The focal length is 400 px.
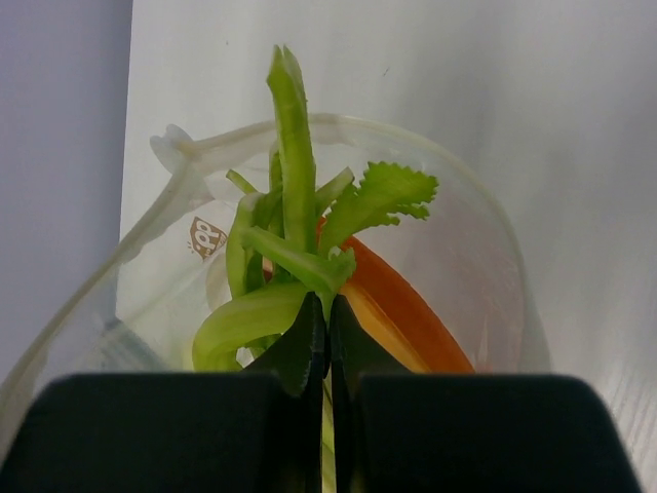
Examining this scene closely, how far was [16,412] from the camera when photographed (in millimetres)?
646

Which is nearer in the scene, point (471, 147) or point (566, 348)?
point (566, 348)

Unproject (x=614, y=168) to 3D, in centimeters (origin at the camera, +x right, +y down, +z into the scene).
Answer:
(15.6, -4.5, 22.1)

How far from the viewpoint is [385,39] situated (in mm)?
310

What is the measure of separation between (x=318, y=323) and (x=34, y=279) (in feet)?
2.261

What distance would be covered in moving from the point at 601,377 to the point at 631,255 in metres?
0.072

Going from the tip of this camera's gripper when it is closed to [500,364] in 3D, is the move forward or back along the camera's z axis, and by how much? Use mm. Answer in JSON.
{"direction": "forward", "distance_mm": 117}

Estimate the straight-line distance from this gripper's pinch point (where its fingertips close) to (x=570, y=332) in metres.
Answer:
0.173

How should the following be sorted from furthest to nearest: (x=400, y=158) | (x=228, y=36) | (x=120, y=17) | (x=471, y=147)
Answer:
(x=120, y=17) > (x=228, y=36) > (x=400, y=158) > (x=471, y=147)

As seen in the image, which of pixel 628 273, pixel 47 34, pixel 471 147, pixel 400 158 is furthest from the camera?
pixel 47 34

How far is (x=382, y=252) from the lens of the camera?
32.5 centimetres

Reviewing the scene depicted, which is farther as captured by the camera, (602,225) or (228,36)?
(228,36)

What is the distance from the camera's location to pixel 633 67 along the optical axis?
213 millimetres

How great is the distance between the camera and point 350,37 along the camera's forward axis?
0.331 meters

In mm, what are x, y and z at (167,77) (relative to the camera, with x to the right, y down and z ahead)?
(-217, -228, 524)

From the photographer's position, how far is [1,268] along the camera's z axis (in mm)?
586

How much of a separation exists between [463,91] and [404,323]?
0.185 metres

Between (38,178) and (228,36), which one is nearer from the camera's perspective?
(228,36)

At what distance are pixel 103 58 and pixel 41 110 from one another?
0.400 ft

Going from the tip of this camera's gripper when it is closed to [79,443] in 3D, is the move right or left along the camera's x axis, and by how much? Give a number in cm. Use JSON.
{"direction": "left", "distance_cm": 1.8}

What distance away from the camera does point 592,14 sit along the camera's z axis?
0.731ft

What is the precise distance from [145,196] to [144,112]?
12.0cm

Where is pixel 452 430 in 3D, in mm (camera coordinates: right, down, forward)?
(9, 14, 31)

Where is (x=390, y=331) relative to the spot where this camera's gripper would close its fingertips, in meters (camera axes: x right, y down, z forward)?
(0.025, 0.013, 0.012)

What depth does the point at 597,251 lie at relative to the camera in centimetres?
22.8

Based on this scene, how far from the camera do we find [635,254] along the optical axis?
21.7 cm
